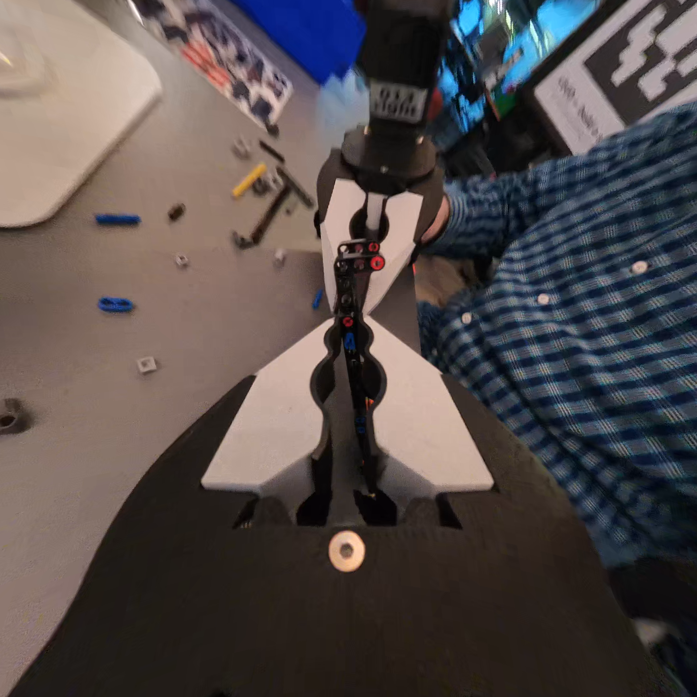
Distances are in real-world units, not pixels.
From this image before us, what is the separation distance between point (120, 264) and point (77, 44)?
0.188 m

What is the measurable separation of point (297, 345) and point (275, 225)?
0.226 m

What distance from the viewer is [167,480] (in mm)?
64

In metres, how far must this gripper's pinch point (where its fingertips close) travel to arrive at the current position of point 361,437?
0.072

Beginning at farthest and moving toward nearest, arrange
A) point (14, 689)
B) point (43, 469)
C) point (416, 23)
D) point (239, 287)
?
point (239, 287)
point (416, 23)
point (43, 469)
point (14, 689)

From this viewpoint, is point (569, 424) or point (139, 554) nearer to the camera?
point (139, 554)

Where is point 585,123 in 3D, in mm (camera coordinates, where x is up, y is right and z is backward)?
(406, 428, -528)

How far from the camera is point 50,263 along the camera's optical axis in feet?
0.533

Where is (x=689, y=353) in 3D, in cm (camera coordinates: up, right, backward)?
(-0.3, 25.2, -21.5)

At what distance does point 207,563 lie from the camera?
0.156 feet

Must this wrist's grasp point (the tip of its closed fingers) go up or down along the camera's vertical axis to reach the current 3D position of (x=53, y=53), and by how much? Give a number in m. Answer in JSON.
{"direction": "up", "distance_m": 0.191}

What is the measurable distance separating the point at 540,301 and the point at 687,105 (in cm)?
24.6

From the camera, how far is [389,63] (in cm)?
18.0

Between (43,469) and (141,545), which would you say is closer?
(141,545)

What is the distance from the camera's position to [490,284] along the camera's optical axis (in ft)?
1.053

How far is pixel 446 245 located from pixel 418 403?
0.324m

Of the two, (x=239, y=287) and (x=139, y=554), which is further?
(x=239, y=287)

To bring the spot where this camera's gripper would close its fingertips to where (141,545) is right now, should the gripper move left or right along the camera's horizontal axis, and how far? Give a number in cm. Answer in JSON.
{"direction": "left", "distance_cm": 3.8}

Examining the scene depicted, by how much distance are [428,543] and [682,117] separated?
467 mm

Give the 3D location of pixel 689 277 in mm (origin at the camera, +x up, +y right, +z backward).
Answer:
(55, 267, -229)

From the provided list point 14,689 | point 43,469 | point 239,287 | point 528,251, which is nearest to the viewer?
point 14,689

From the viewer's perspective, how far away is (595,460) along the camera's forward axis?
0.251 m

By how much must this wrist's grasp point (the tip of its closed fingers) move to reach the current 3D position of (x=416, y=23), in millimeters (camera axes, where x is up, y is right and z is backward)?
(158, 36, -4)

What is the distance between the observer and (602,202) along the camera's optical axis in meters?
0.291

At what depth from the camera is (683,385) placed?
212 millimetres

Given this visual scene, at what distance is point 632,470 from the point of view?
0.237m

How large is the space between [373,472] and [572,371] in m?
0.268
